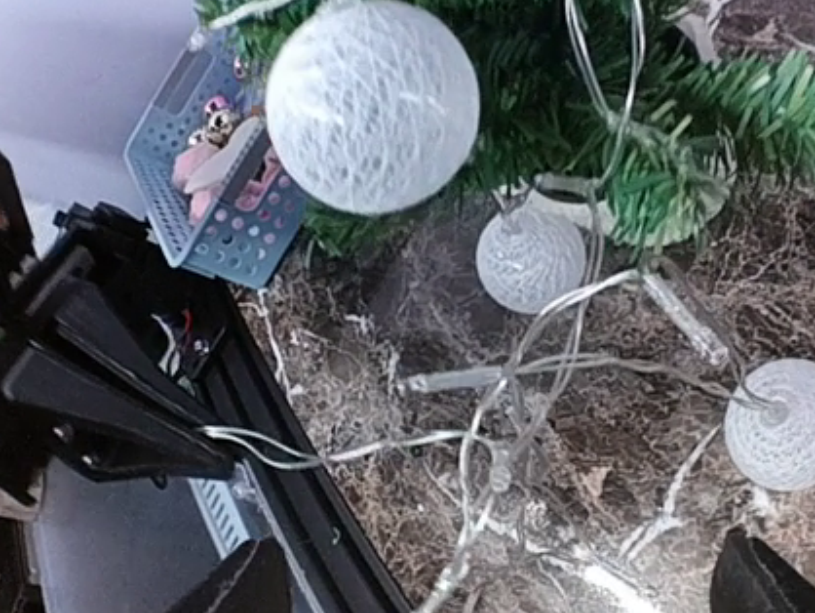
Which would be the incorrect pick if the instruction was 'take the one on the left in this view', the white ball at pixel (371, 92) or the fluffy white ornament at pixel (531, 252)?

the fluffy white ornament

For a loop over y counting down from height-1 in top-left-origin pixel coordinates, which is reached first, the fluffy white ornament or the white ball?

the fluffy white ornament

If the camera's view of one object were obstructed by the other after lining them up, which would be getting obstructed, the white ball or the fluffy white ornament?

the fluffy white ornament

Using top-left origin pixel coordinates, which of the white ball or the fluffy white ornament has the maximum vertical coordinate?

the fluffy white ornament

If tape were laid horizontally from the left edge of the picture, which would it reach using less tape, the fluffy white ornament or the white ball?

the white ball

